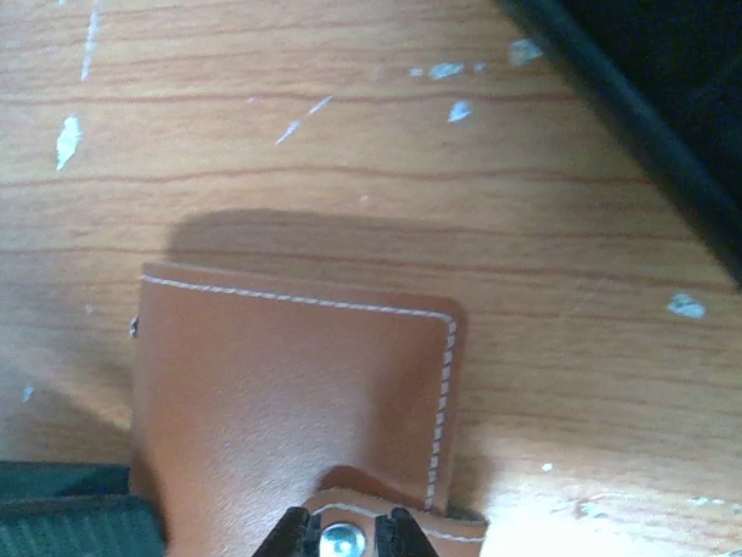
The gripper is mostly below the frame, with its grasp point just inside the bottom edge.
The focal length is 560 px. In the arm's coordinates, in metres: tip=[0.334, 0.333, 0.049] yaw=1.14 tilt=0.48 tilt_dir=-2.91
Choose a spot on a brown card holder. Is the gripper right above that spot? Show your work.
Brown card holder: pixel (284, 392)
Spot straight below the gripper: (388, 483)
Error right in the picture ≈ -0.024 m
Error up in the picture ≈ 0.018 m
Picture right, in the arm's axes = (cos(yaw), sin(yaw)) = (cos(1.14), sin(1.14)) = (0.418, 0.909)
Picture up, in the arm's axes = (-sin(yaw), cos(yaw)) = (-0.909, 0.418)
Move = error right × picture right + error up × picture up = -0.024 × (0.418, 0.909) + 0.018 × (-0.909, 0.418) = (-0.026, -0.014) m
New position = tip + move = (0.334, 0.333) + (-0.026, -0.014) = (0.308, 0.319) m
Length of the move = √((-0.026)² + (-0.014)²) = 0.030 m
Lined up (within 0.02 m)? 0.030 ≥ 0.02, so no
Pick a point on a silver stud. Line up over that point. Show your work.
Silver stud: pixel (342, 543)
Spot straight below the gripper: (388, 483)
Error right in the picture ≈ -0.010 m
Error up in the picture ≈ -0.014 m
Picture right, in the arm's axes = (cos(yaw), sin(yaw)) = (cos(1.14), sin(1.14)) = (0.418, 0.909)
Picture up, in the arm's axes = (-sin(yaw), cos(yaw)) = (-0.909, 0.418)
Move = error right × picture right + error up × picture up = -0.010 × (0.418, 0.909) + (-0.014) × (-0.909, 0.418) = (0.009, -0.015) m
New position = tip + move = (0.334, 0.333) + (0.009, -0.015) = (0.343, 0.318) m
Length of the move = √(0.009² + (-0.015)²) = 0.017 m
Already lined up (within 0.02 m)? 0.017 < 0.02, so yes
